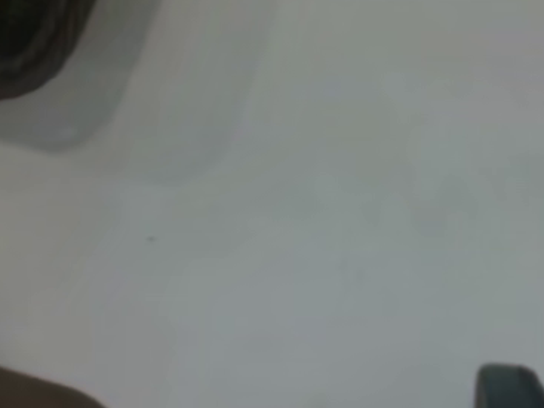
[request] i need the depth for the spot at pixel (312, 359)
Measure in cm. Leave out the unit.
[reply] 47.1
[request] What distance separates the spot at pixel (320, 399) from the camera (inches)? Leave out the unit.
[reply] 18.4
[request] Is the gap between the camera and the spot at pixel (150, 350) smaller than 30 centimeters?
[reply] No.
